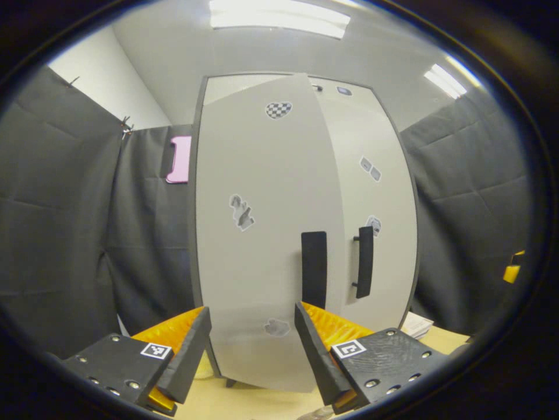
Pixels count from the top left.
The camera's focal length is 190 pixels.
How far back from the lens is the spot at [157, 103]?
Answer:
70.4 inches
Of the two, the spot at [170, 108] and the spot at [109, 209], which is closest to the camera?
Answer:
The spot at [109, 209]
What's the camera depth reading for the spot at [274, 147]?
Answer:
12.1 inches
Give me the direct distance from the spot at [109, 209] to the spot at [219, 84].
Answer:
35.5 inches
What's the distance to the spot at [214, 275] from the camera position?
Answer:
11.9 inches
